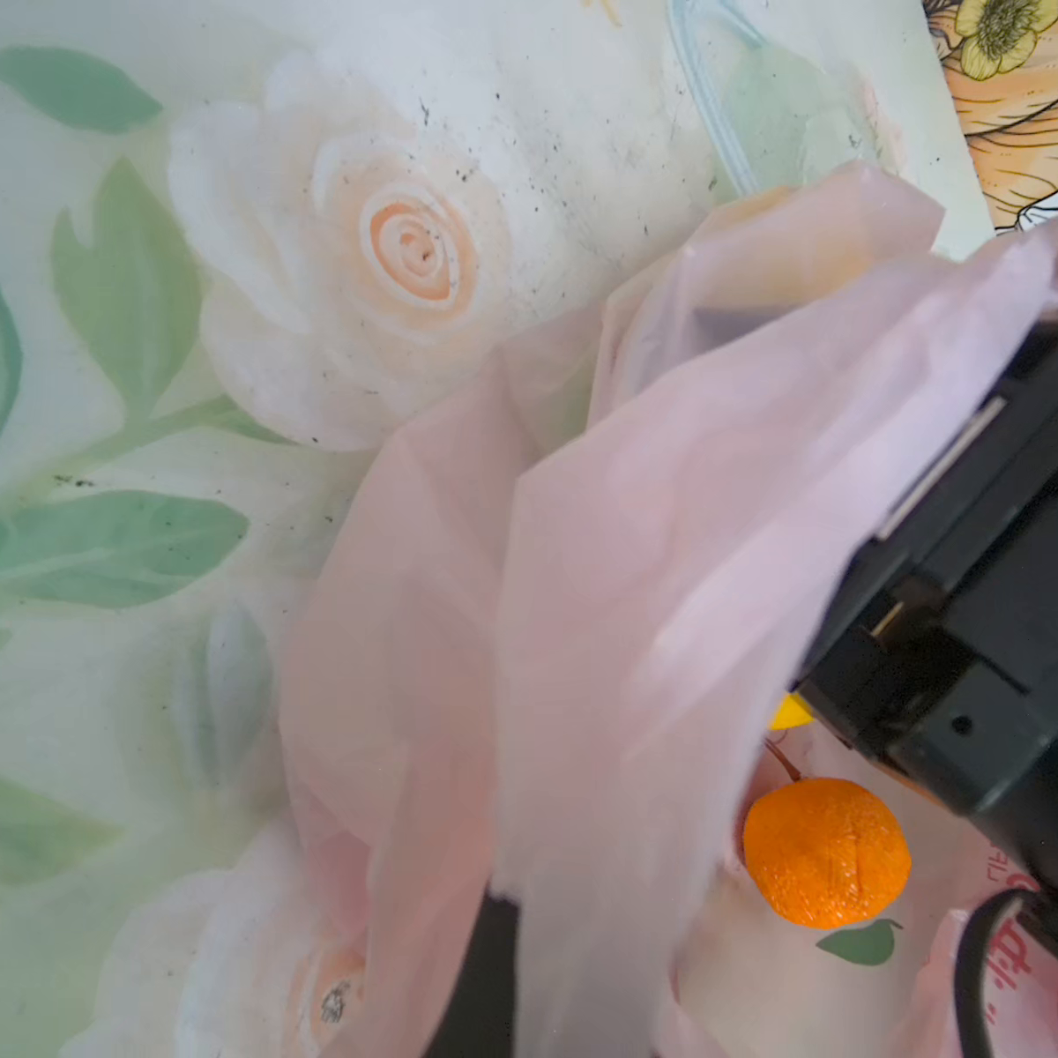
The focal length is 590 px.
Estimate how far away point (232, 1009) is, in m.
0.127
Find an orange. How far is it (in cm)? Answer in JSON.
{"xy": [823, 835], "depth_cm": 19.6}
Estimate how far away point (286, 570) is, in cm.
14.0
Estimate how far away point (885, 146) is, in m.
0.363
